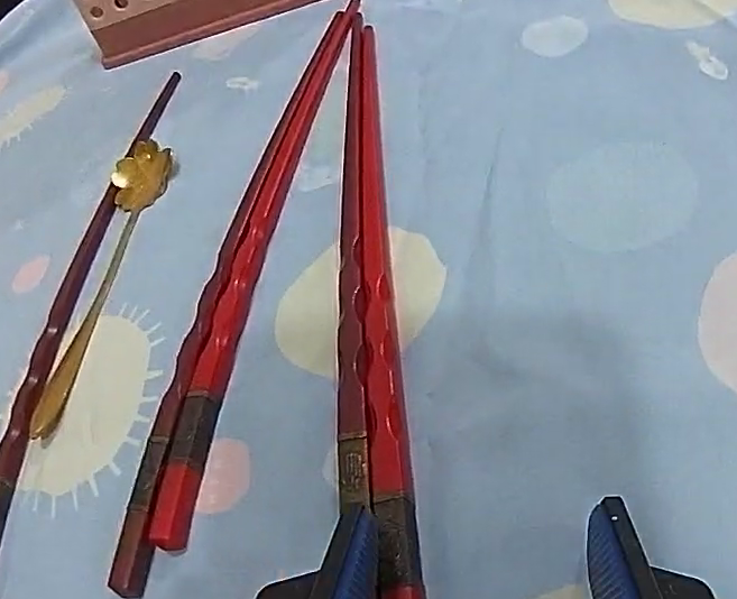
**Question:** I need the actual distance from the spot at column 401, row 81 to the spot at column 306, row 62, not the on-screen one. Use millimetres.
**Answer:** 52 mm or so.

**Question:** which one closer to camera, the spot at column 362, row 584 or the spot at column 301, row 420?
**Answer:** The spot at column 362, row 584, I think.

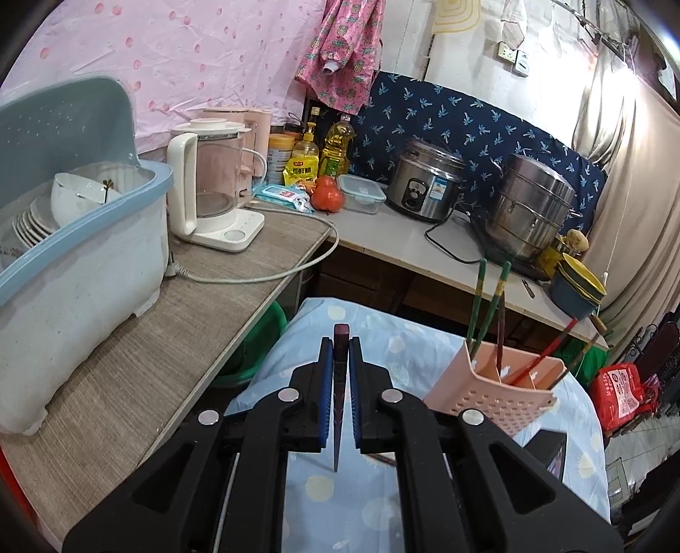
**Question:** I need the actual distance from the spot at column 270, row 114 to the spot at column 502, row 376, not the on-screen one. Use millimetres.
**Answer:** 624 mm or so.

**Question:** which one closer to camera, the spot at column 502, row 376 or the spot at column 192, row 225?
**Answer:** The spot at column 502, row 376, I think.

